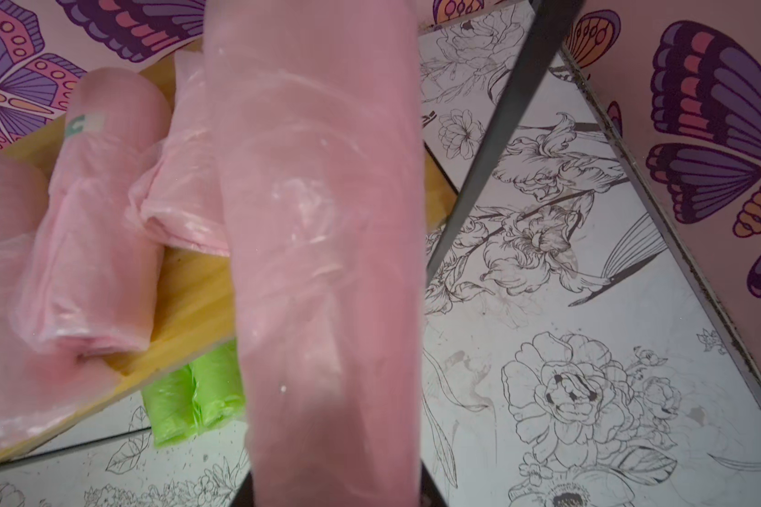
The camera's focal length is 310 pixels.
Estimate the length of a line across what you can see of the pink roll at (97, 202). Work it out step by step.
True size ≈ 13.3 cm
Opposite edges: (78, 352), (115, 68)
Size in pixels = √((115 - 78)² + (352 - 68)²) = 286 px
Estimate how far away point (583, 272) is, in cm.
30.5
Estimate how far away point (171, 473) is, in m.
0.315
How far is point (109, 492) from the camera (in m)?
0.320
